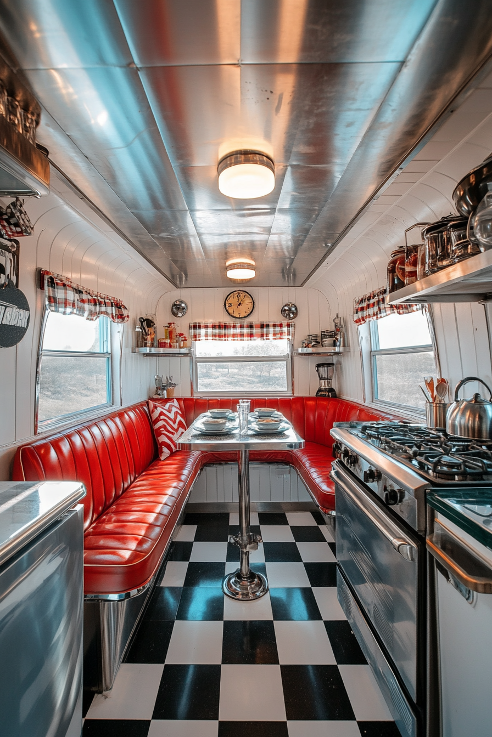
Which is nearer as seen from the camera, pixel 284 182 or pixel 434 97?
pixel 434 97

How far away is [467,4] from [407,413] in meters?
2.46

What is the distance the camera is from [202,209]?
2.40 metres

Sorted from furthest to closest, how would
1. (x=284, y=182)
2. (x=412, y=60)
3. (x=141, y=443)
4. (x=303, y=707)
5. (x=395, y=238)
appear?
(x=141, y=443) → (x=395, y=238) → (x=284, y=182) → (x=303, y=707) → (x=412, y=60)

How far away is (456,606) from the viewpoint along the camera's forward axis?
1059 mm

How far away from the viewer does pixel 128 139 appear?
160 centimetres

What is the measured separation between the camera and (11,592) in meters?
0.89

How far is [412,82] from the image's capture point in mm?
1295

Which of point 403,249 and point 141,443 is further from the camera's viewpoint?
point 141,443

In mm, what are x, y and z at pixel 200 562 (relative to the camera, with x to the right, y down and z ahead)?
(-347, 1488, 2826)

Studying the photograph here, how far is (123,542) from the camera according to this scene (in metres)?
1.91

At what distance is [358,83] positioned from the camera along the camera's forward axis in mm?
1309

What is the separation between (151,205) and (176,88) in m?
1.04

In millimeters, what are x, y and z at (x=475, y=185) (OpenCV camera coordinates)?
(907, -725, 1459)

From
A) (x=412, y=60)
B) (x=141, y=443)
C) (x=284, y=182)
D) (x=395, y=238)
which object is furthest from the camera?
(x=141, y=443)

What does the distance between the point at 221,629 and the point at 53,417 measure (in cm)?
173

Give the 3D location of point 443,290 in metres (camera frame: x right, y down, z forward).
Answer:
(0.93, -0.37, 1.74)

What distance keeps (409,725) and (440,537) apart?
2.35 feet

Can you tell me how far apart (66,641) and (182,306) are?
395cm

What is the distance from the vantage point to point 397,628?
1370mm

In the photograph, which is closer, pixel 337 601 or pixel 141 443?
pixel 337 601

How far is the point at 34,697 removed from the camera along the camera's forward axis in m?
0.98

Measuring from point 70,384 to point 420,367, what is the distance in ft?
8.93
